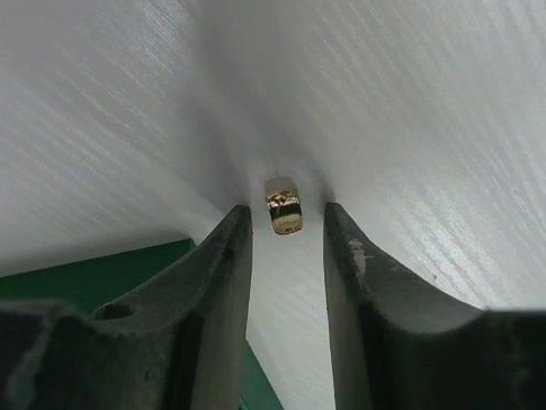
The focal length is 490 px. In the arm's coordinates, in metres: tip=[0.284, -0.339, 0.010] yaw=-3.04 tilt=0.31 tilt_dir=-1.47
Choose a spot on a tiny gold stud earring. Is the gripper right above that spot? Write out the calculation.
Tiny gold stud earring: pixel (283, 201)
Going straight down, the gripper lands at: (286, 212)
Error right in the image ≈ 0.000 m
Error up in the image ≈ 0.005 m
Image right, in the arm's axes = (cos(yaw), sin(yaw)) = (cos(-3.04), sin(-3.04)) = (-0.995, -0.101)
Image up, in the arm's axes = (-sin(yaw), cos(yaw)) = (0.101, -0.995)
Move = error right × image right + error up × image up = 0.000 × (-0.995, -0.101) + 0.005 × (0.101, -0.995) = (0.001, -0.005) m
Goal = tip + move = (0.284, -0.339) + (0.001, -0.005) = (0.285, -0.344) m
Length of the move = √(0.001² + (-0.005)²) = 0.005 m
Lined up (within 0.02 m)? 0.005 < 0.02, so yes
